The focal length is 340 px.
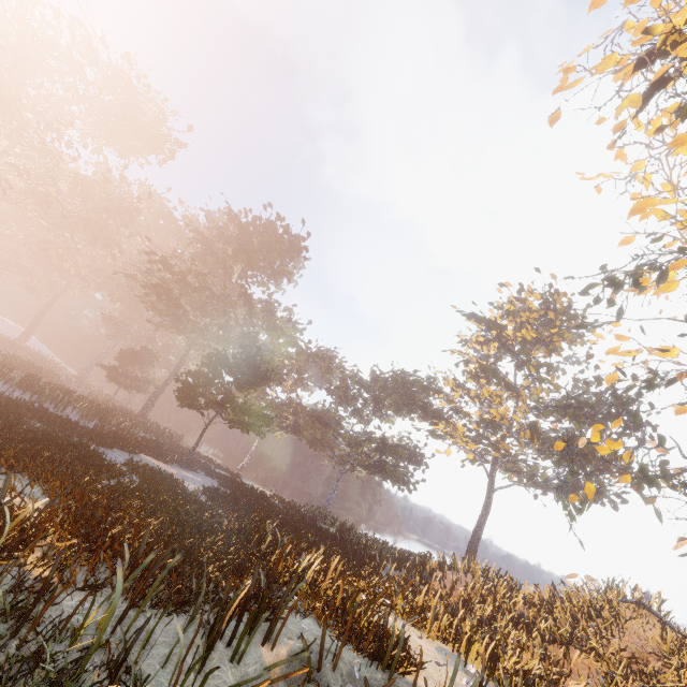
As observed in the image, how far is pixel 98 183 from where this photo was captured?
1531 inches

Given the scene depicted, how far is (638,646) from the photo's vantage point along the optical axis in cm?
1343

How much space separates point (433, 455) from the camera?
3653 cm

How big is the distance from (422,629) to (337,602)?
190 inches

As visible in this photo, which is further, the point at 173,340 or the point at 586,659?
the point at 173,340

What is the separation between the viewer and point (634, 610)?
15.1 meters

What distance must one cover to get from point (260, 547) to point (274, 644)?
4.51 meters

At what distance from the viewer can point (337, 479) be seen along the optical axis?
128 feet

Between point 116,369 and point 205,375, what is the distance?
2241 cm

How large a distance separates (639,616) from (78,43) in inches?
2403

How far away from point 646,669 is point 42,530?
1927 cm

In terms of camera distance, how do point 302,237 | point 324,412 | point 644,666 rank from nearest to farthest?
point 644,666
point 302,237
point 324,412

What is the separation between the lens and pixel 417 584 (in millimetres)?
15375

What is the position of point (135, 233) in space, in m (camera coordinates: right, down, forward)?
(-26.42, -13.99, 43.69)

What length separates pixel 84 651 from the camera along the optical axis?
4016 millimetres

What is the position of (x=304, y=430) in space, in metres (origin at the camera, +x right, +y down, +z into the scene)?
(-4.87, 10.87, 42.69)

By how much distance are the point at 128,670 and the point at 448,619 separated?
1205cm

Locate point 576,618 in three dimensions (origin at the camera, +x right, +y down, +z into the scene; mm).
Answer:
(9786, 11541, 14398)

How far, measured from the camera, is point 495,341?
128 feet

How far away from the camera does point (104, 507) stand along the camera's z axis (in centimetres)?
843

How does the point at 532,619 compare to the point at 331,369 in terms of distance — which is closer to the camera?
the point at 532,619

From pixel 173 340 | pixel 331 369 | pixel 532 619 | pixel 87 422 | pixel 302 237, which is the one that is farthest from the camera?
pixel 173 340
